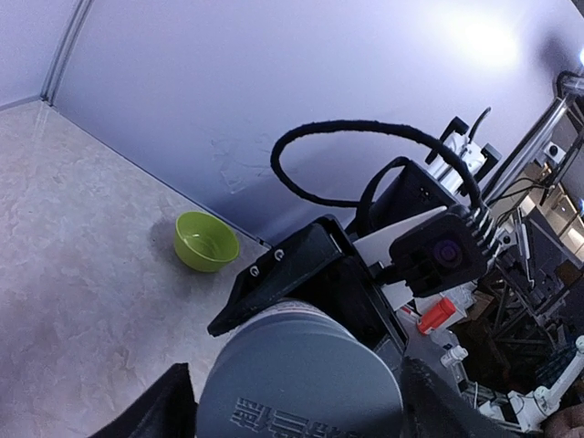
depth reading for the spot at (561, 299) - 234.2 centimeters
depth reading for the spot at (196, 70) - 59.3 centimeters
depth reading for the spot at (199, 46) - 56.9 centimeters
